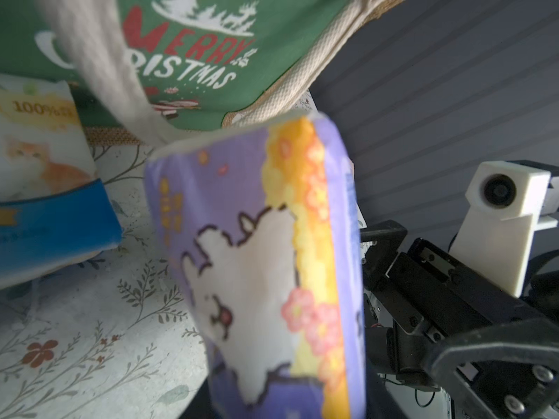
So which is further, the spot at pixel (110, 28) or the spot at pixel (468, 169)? The spot at pixel (468, 169).
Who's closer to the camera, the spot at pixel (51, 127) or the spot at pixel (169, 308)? The spot at pixel (51, 127).
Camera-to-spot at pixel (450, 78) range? 44.0cm.
